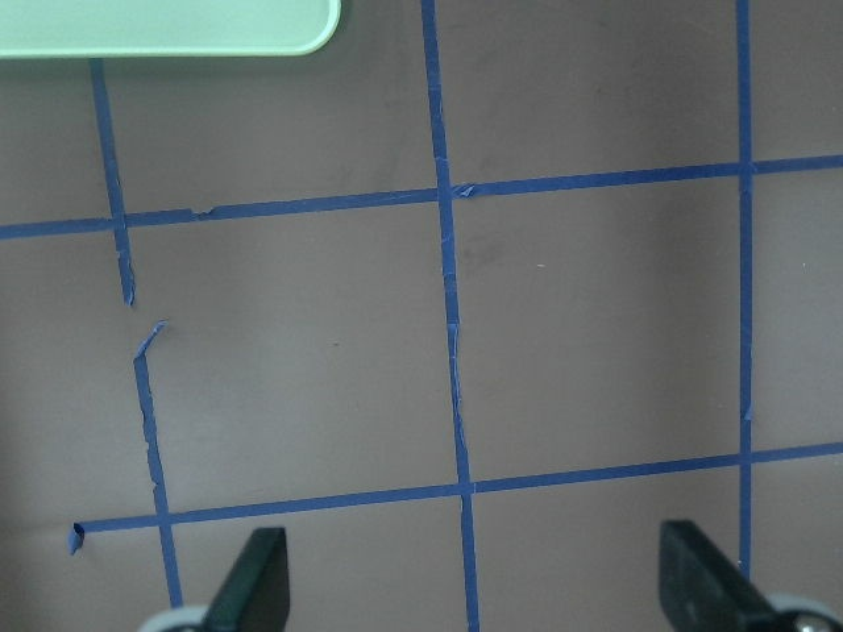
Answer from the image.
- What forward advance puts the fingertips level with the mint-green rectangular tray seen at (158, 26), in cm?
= 29.5
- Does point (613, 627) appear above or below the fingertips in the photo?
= below
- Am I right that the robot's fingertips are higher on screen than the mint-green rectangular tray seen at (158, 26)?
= no
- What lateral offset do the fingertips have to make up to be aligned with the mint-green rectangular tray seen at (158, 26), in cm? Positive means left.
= 20.2
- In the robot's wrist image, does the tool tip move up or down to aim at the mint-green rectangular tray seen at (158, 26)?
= up
